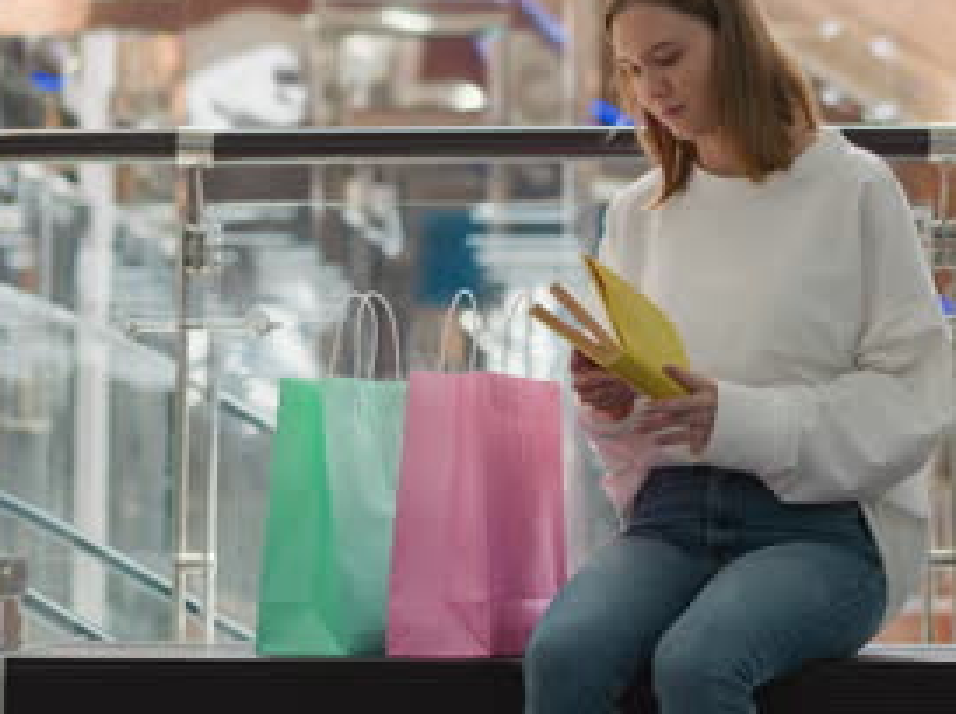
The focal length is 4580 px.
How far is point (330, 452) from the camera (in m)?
4.761
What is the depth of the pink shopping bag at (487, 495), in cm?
468.1
